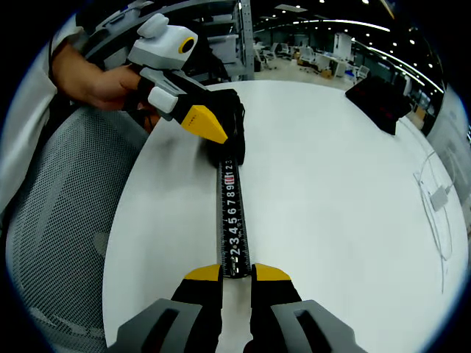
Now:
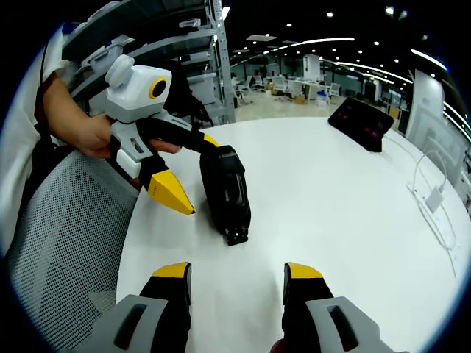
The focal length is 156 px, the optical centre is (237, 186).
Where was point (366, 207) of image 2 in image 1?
[367, 178]
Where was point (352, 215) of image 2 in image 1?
[350, 181]
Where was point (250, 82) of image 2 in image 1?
[276, 49]
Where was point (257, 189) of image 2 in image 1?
[259, 137]
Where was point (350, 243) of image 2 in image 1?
[342, 207]
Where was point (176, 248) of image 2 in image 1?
[172, 182]
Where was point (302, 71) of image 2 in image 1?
[332, 48]
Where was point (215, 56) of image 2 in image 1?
[239, 19]
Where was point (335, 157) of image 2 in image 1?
[344, 125]
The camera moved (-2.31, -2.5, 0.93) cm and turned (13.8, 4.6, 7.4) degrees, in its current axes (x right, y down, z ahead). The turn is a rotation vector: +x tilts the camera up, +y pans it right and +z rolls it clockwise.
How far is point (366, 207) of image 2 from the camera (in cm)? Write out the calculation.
Same point in image 1: (367, 178)
Lens distortion: too large to triangulate
Depth by eye ≈ 18.1 cm
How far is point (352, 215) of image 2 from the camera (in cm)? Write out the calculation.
Same point in image 1: (350, 181)
Lens distortion: too large to triangulate
Depth by eye ≈ 17.6 cm
